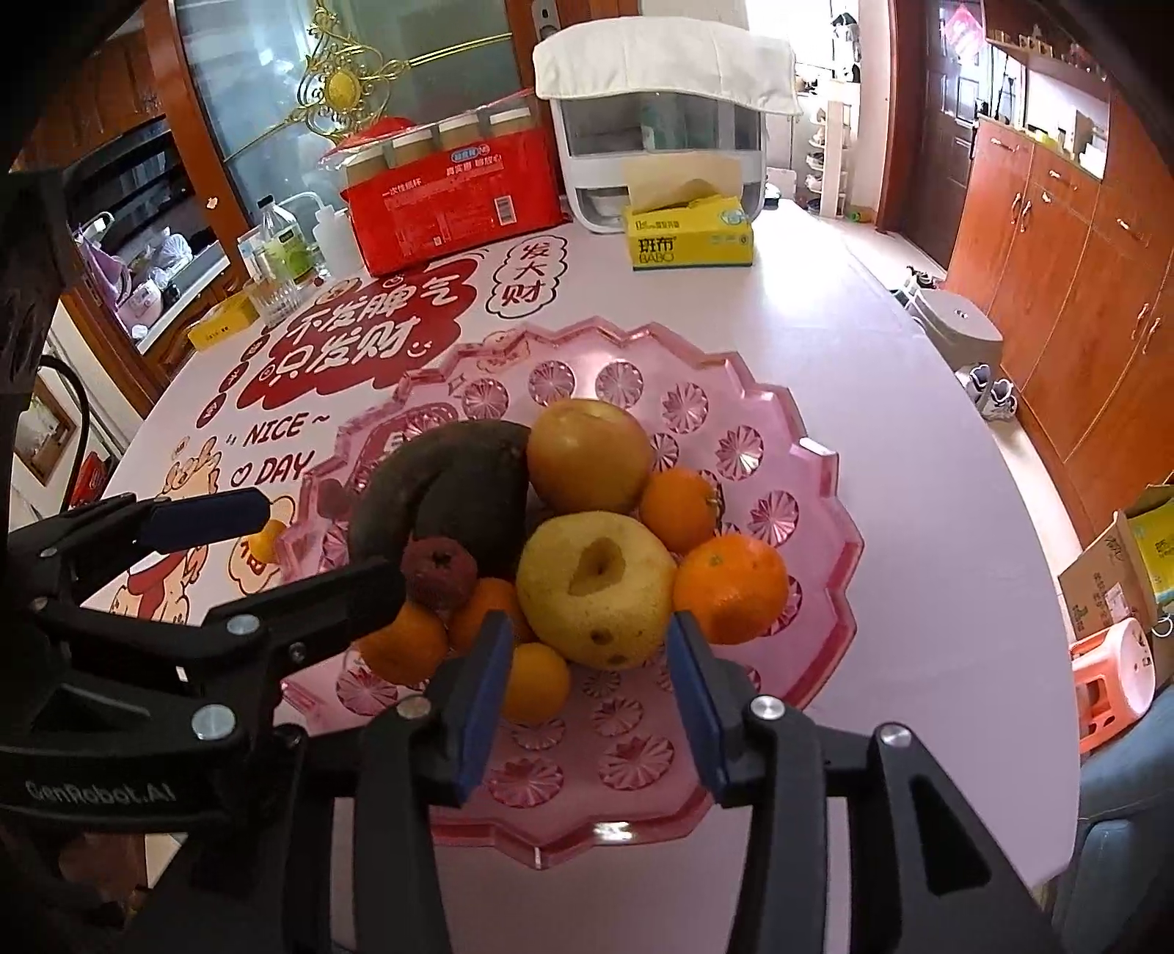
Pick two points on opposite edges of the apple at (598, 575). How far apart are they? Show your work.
Real span: about 6.3 cm
Edge pixels: (575, 661), (615, 514)
Apparent span = sqrt((615 - 575)^2 + (661 - 514)^2) = 152 px
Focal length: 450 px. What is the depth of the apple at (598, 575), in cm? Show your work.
Depth = focal length * real span / apparent span = 450 * 6.3 / 152 = 18.7 cm
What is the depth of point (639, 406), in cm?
25.9
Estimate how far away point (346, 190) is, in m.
0.42
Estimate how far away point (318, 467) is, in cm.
22.3
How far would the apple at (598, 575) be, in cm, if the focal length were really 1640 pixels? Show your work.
Depth = focal length * real span / apparent span = 1640 * 6.3 / 152 = 68.0 cm
